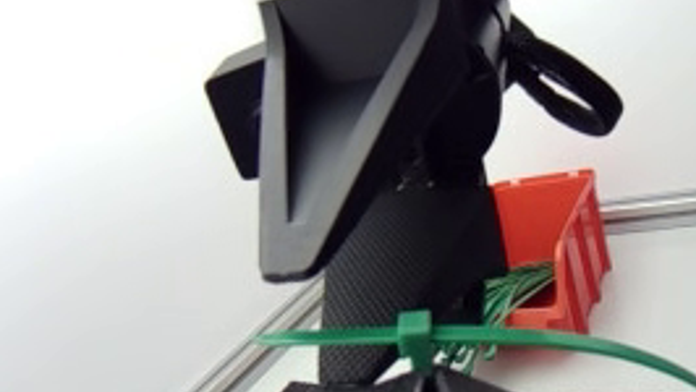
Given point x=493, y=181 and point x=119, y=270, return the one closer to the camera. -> point x=119, y=270
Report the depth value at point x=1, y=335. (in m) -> 0.547
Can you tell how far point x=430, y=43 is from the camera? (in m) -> 0.126
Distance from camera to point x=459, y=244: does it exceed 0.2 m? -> No.
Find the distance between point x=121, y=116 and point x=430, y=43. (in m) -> 0.663
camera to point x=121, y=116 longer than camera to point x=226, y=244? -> No.
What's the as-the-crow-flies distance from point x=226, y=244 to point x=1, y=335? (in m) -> 0.349
